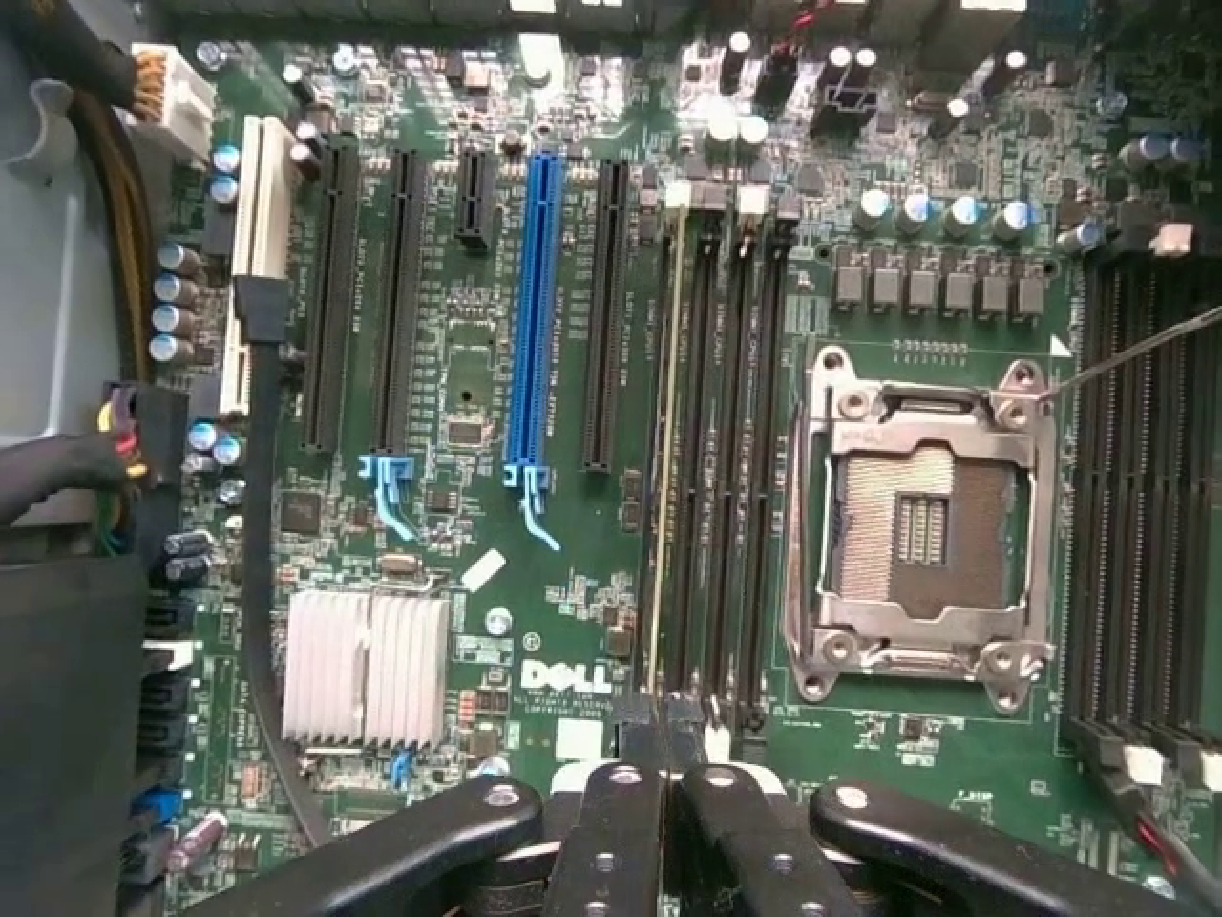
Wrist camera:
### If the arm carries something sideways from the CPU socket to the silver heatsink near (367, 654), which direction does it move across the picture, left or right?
left

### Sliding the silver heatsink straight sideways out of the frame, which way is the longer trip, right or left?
right

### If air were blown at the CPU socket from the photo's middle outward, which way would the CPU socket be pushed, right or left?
right

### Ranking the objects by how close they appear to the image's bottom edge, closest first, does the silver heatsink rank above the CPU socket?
yes

